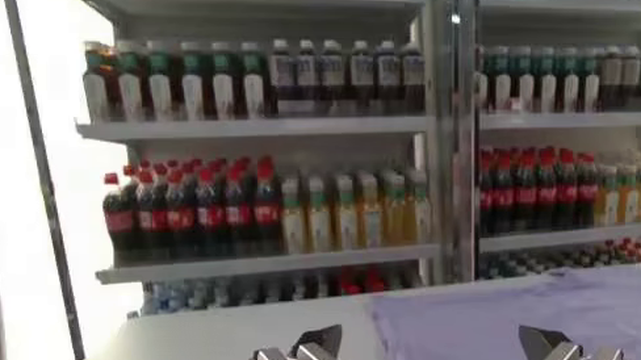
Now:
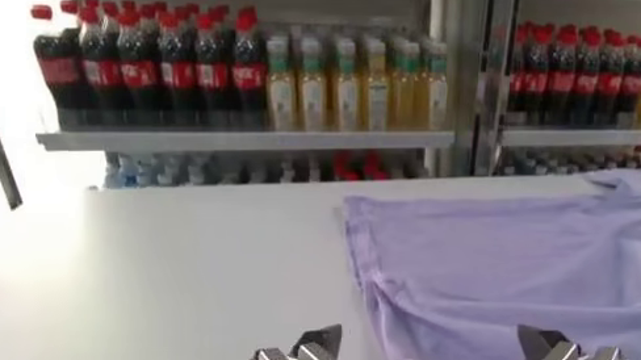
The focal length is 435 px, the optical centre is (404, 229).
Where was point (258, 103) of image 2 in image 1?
[274, 233]
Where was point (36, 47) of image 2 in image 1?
[104, 206]
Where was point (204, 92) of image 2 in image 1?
[231, 228]
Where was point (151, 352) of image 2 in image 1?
out of view
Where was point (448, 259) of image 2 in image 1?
[420, 346]
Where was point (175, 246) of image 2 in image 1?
[226, 350]
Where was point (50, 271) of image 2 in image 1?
out of view
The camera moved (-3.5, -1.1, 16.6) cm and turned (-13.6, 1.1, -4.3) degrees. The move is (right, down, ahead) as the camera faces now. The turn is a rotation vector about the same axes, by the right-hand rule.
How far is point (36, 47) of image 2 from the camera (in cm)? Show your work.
Same point in image 1: (104, 206)
Lens distortion: small
Without the rotation = (104, 206) rotated by (13.6, -1.1, 4.3) degrees = (83, 73)
Parallax in x = 83 − 36 = 47 px
Pixels from centre = 83 − 404 = -321 px
Depth = (focal length × move right − pixels from centre × move ahead) ÷ parallax = (435 × (-3.5) − (-321) × 16.6) ÷ 47 = (-1522.5 − (-5328.6)) ÷ 47 = 3806.1 ÷ 47 = 81.0 cm
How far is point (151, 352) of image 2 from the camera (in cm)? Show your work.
Same point in image 1: out of view, so can't triangulate
Estimated depth ≈ 25.8 cm
